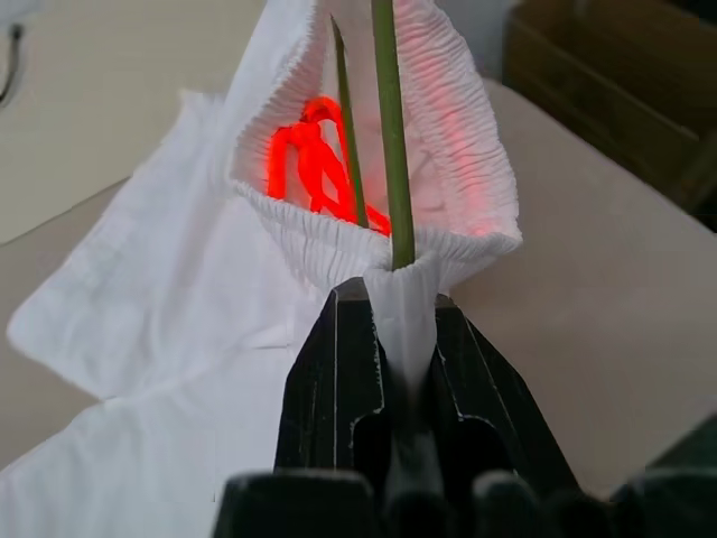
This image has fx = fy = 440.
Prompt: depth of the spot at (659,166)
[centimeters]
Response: It's roughly 79.6 cm from the lens.

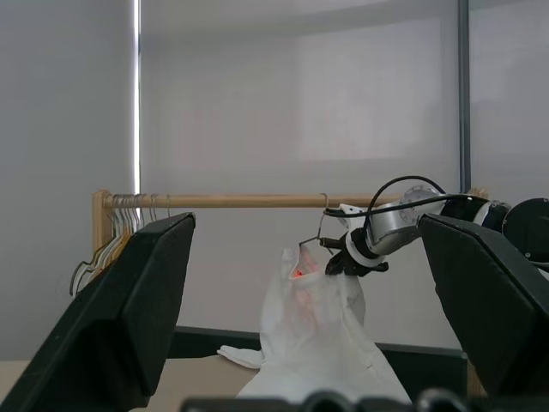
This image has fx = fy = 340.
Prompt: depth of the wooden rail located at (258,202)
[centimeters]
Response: It's roughly 73.7 cm from the lens.

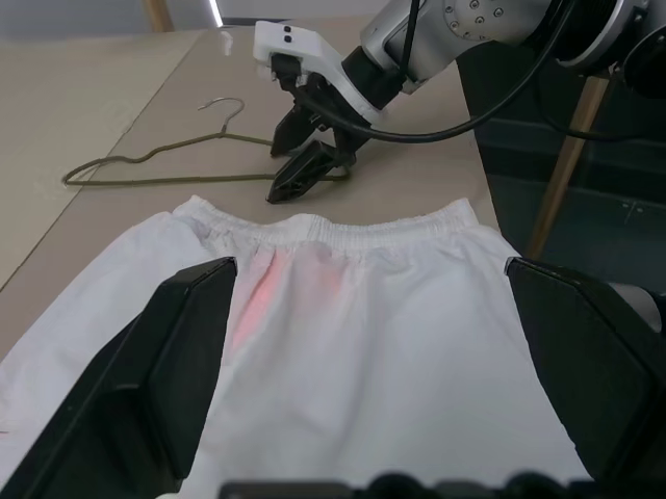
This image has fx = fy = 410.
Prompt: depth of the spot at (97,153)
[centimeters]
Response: It's roughly 45.0 cm from the lens.

